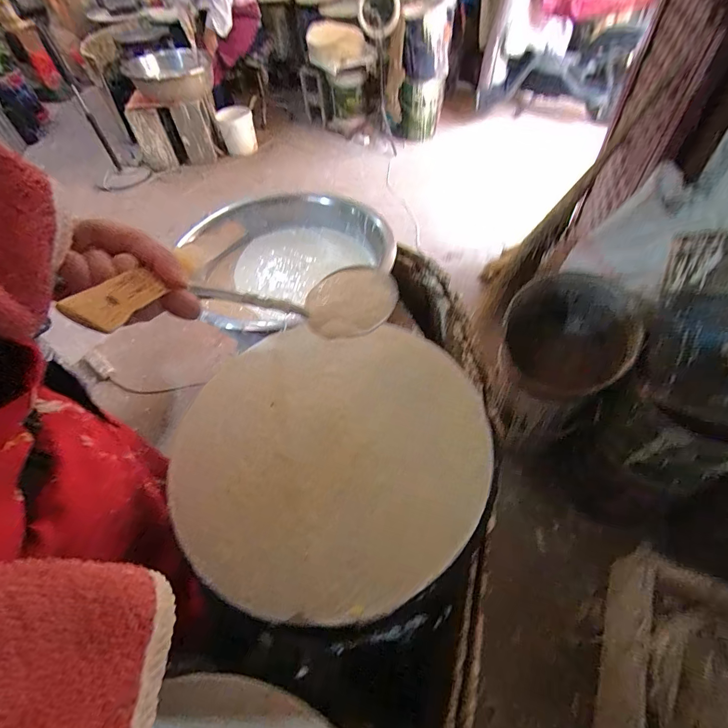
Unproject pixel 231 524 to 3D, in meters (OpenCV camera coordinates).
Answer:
(-0.143, 0.173, 0.415)

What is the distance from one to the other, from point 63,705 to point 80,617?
29 mm

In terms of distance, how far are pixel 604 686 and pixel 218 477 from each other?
0.922m

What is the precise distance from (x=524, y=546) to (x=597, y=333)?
2.276 ft

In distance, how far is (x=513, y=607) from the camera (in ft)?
3.648

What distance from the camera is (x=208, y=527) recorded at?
415mm

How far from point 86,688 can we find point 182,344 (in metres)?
1.736

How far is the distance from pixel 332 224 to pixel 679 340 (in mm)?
831

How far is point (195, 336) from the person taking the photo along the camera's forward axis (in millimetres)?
1752

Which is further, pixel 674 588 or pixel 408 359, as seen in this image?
pixel 674 588

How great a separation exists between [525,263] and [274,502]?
168.8cm

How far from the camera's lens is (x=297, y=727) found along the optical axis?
1.023ft

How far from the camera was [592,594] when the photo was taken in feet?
3.540

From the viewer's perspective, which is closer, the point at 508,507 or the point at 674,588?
the point at 674,588

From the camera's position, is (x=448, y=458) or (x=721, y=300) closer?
(x=448, y=458)

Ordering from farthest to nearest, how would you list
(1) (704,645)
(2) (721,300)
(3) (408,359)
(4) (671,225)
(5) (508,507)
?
(5) (508,507) → (4) (671,225) → (1) (704,645) → (2) (721,300) → (3) (408,359)

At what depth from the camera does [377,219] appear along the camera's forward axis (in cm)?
96.2

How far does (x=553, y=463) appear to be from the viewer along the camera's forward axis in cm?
117.8

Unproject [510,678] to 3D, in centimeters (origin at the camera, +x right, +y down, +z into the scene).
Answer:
(37.7, 81.3, 99.4)

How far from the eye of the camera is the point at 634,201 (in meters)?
1.163

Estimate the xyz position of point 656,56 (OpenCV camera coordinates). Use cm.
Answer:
(103.6, -108.9, 136.1)

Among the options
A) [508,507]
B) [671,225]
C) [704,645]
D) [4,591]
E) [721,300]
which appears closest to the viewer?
[4,591]

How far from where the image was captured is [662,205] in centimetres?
109.3
